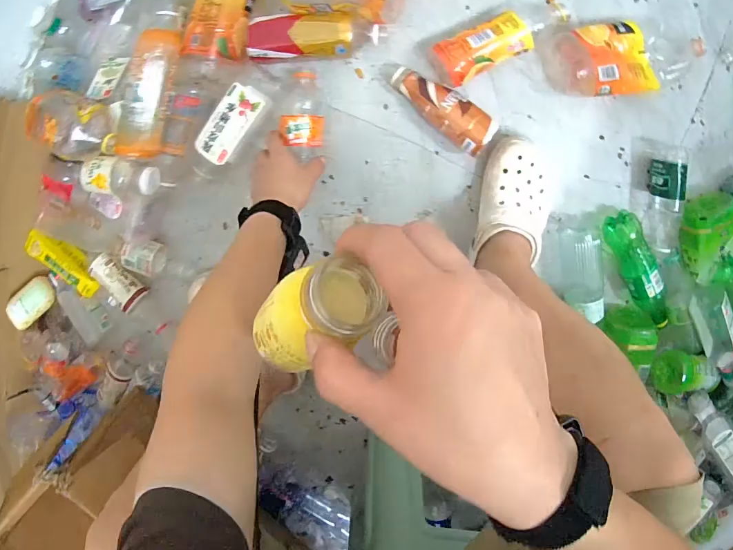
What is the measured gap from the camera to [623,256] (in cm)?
54.5

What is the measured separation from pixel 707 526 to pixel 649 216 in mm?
612

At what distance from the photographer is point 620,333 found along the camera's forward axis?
0.533 metres

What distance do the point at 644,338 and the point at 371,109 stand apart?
51.4 centimetres

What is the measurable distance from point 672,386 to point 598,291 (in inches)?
7.76

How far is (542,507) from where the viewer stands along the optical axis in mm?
140

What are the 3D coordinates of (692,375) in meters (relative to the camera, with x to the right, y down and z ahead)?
(0.497, 0.141, 0.492)

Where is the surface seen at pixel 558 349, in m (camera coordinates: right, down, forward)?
(0.175, 0.066, 0.355)

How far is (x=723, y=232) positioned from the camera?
18.50 inches

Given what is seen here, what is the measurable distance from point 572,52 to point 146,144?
0.552 metres

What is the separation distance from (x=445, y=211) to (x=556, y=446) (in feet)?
1.532

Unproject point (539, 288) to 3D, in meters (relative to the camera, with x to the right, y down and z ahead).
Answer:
(0.192, 0.012, 0.447)

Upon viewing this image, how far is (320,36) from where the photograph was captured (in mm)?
466

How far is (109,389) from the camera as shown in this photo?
0.691 m

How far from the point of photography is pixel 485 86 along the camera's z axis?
51.7cm

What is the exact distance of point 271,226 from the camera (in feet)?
1.355

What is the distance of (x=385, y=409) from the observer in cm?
16.0
